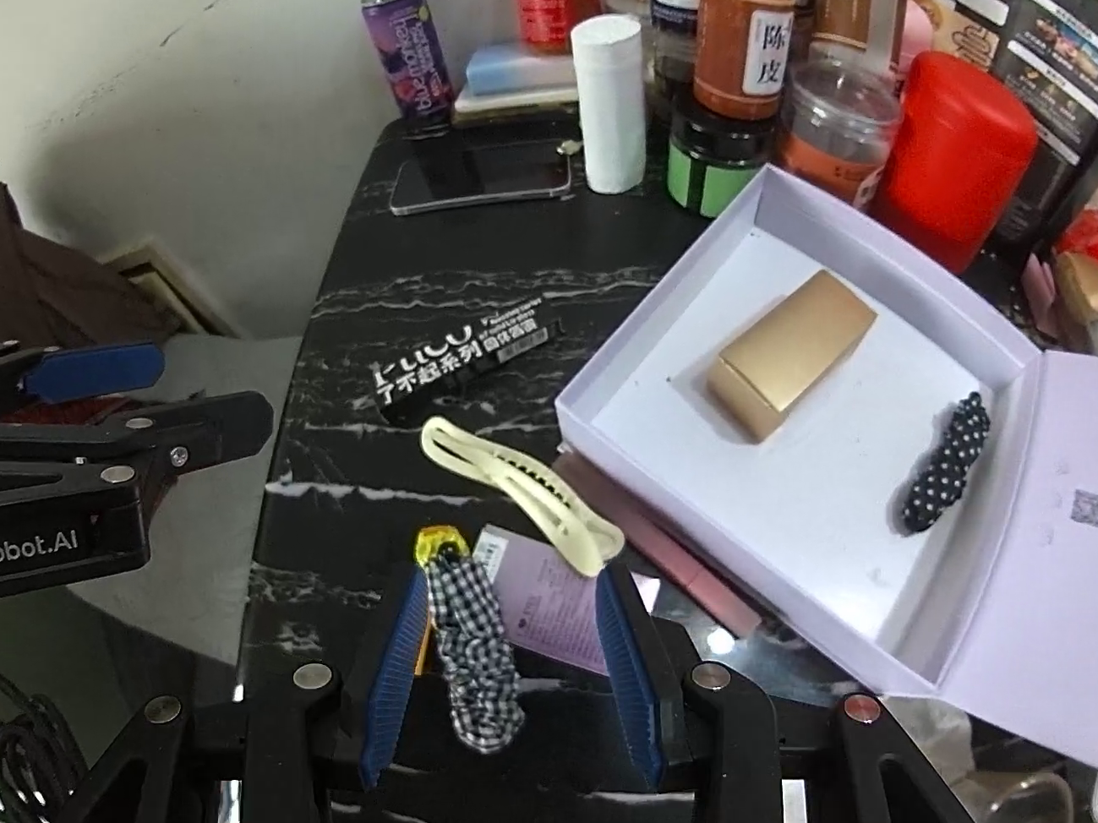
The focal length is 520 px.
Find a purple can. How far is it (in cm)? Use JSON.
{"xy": [409, 61], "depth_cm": 36.1}
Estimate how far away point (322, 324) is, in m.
0.349
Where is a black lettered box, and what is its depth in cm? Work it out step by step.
Position in the image: (468, 369)
Edges: (379, 404), (540, 321)
Span in pixels = sqrt((540 - 379)^2 + (404 - 321)^2) = 181 px
True span: about 10.4 cm
Distance = focal length * true span / span in pixels = 520 * 10.4 / 181 = 29.9 cm
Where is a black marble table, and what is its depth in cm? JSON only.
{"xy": [354, 268], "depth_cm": 36.7}
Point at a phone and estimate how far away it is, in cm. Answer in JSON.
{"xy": [481, 179], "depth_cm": 37.6}
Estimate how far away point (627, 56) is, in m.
0.250
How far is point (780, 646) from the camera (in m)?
0.219
